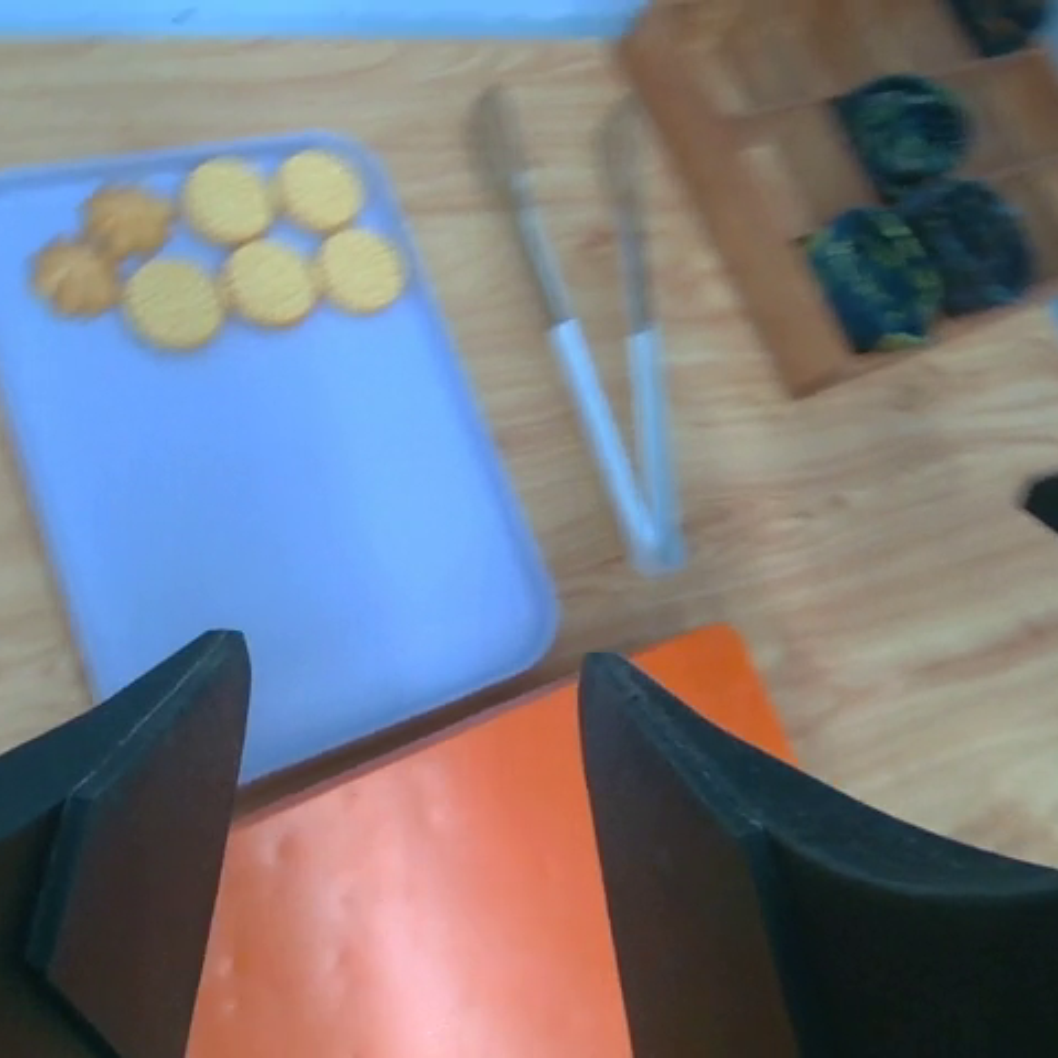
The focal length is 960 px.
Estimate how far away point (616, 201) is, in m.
0.586
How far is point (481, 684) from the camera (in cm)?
46.2
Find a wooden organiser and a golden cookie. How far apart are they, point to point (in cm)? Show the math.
Wooden organiser: at (739, 76), depth ≈ 64.1 cm
Golden cookie: at (175, 307), depth ≈ 45.9 cm
Gap in the image plane ≈ 39.3 cm
Depth gap = 64.1 − 45.9 = 18.2 cm
Total distance = √(gap in the image plane² + depth gap²) = √(39.3² + 18.2²) = 43.3 cm
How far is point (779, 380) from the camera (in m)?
0.588
